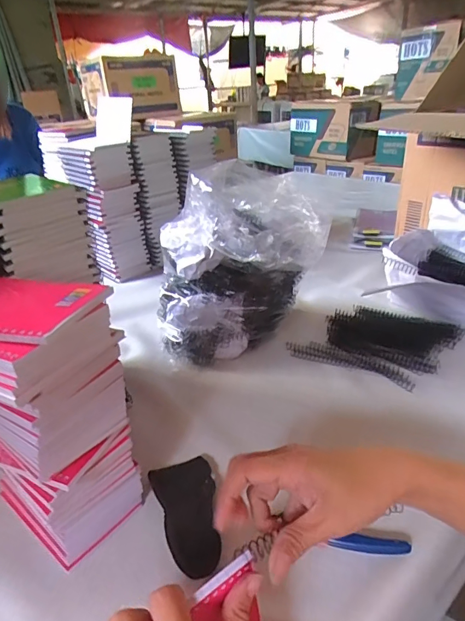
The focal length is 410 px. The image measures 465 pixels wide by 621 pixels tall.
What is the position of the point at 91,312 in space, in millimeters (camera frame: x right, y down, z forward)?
(-97, 2, 281)

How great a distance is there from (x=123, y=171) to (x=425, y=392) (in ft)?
2.135

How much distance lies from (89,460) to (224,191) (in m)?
0.401

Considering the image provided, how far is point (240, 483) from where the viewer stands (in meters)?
0.283

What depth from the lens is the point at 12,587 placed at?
1.133 feet

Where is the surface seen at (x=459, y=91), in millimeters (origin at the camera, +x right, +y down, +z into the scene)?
(400, -386, 725)

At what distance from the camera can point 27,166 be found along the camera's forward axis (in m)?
1.186

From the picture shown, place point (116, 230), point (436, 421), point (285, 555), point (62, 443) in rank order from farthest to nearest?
1. point (116, 230)
2. point (436, 421)
3. point (62, 443)
4. point (285, 555)

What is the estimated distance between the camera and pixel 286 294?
579mm

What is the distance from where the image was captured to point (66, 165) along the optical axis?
81.0 cm

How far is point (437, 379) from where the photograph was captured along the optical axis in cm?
53.0

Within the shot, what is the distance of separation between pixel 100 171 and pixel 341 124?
1628mm

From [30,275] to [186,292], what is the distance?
0.218 meters

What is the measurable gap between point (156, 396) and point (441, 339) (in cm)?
42.1

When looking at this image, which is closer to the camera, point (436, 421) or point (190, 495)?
point (190, 495)

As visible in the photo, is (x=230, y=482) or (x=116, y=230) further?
(x=116, y=230)

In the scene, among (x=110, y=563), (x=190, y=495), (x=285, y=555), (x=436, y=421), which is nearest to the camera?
(x=285, y=555)

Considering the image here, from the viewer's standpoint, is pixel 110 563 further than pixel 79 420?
Yes

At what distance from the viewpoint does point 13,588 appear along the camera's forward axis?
13.57 inches

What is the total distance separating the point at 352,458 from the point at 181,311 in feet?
1.156

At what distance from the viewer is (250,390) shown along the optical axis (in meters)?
0.544

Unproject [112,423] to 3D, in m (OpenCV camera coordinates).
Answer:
(-0.101, 0.095, 0.345)

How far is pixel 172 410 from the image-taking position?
1.723 feet
